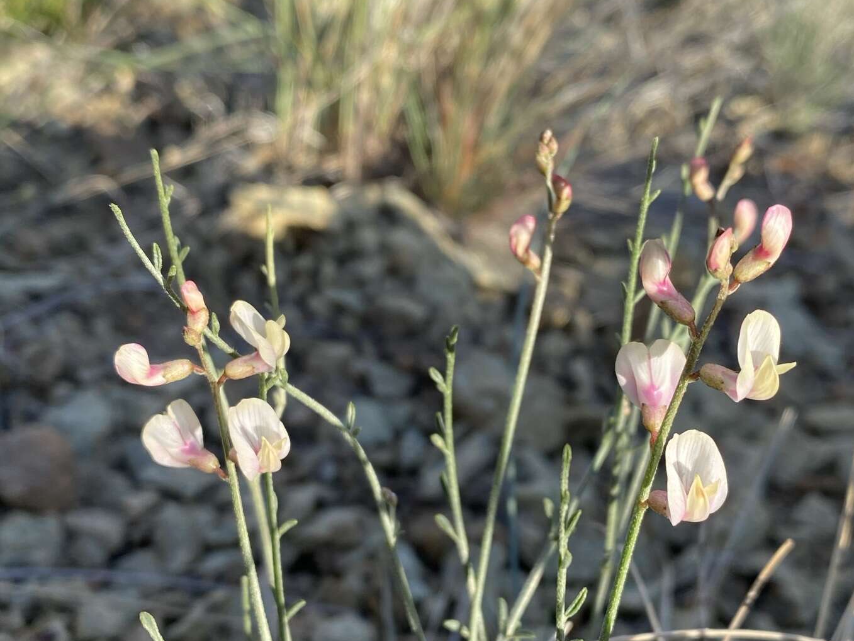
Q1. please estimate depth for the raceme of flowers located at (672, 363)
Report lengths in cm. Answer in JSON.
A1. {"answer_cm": 28.7}

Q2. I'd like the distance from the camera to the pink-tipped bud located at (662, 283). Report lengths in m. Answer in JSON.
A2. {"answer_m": 0.287}

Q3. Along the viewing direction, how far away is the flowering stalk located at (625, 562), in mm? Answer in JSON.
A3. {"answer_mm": 288}

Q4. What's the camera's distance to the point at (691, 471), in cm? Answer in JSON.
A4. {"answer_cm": 28.8}

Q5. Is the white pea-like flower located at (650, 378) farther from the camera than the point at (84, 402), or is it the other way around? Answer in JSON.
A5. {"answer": "point at (84, 402)"}

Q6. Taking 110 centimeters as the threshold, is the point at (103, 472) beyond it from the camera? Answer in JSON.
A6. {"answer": false}

